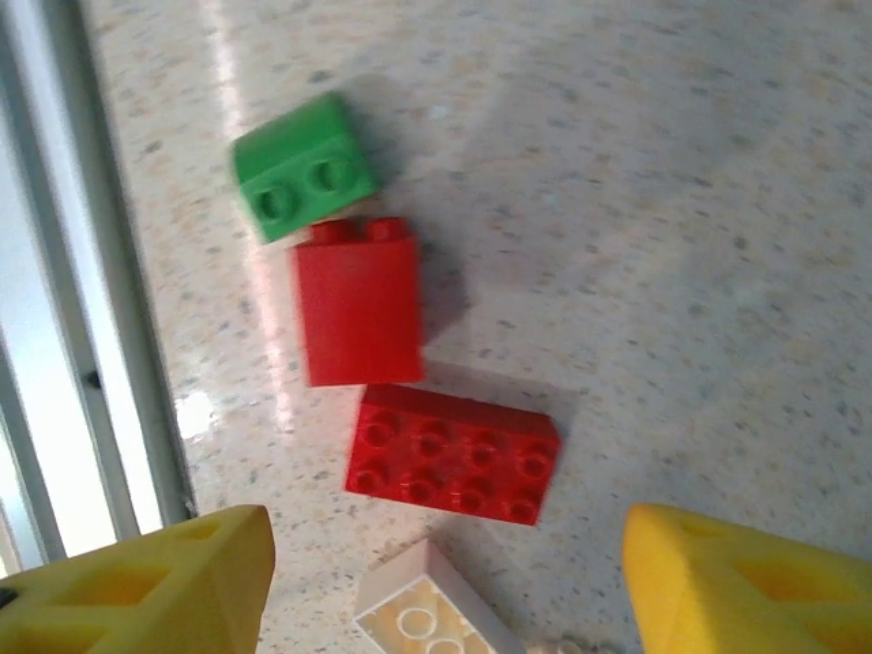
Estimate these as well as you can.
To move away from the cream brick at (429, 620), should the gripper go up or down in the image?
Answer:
up
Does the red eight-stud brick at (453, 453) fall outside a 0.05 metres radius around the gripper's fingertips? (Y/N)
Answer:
Y
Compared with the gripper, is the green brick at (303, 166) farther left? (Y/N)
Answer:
Y
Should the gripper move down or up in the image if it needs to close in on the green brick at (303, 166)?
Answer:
up
